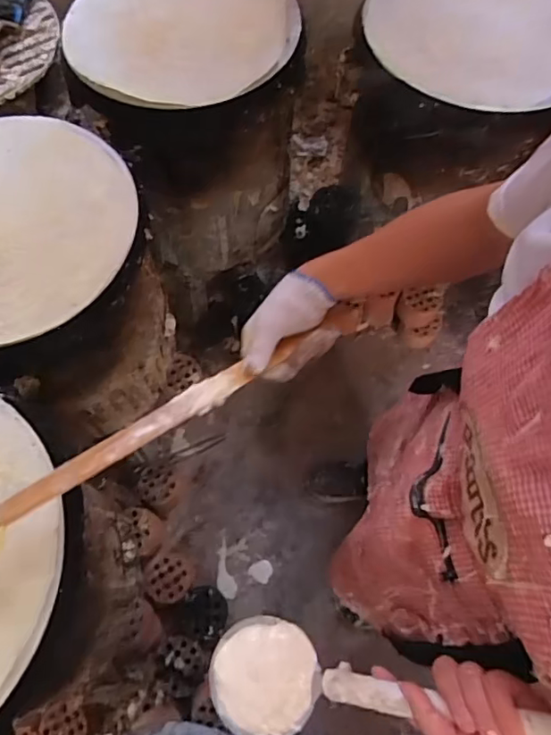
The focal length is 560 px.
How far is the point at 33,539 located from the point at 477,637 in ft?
1.422

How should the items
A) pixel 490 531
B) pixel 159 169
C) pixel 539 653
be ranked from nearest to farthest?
pixel 539 653
pixel 490 531
pixel 159 169

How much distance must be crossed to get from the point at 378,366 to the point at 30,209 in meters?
1.057

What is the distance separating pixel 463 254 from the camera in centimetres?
53.9

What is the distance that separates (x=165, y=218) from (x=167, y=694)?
96.4 cm

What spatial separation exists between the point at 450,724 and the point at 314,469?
0.962 meters

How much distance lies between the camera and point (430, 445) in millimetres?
568

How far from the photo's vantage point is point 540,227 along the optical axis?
345 mm

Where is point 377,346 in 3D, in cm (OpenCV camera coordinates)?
(27.9, -6.5, 156.9)

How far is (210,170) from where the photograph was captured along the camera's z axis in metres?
0.985

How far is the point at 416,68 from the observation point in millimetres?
863

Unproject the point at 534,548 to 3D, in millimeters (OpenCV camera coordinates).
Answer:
(145, 100, 337)

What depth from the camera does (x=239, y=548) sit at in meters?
1.365

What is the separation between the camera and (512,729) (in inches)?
16.02

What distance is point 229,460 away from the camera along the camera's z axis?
58.37 inches

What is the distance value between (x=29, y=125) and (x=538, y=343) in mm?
771

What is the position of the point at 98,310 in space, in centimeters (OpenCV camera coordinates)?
(-23.5, -7.7, 72.0)

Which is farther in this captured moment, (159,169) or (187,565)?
(187,565)

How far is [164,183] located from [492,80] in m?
0.578

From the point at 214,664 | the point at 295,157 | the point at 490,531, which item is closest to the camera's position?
the point at 490,531

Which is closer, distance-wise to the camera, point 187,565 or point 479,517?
point 479,517

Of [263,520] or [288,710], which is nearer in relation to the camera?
[288,710]

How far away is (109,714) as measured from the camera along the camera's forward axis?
47.98 inches
